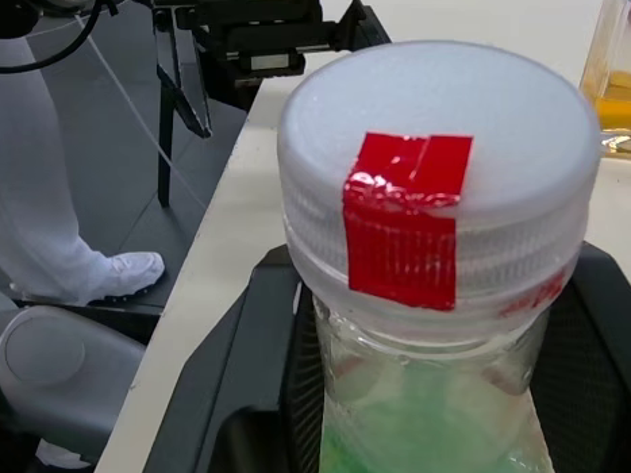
The real-world width of the white cap seen at (519, 215) is close to 3.5 cm.
The scene depth at the white cap seen at (519, 215) is 5.4 cm.
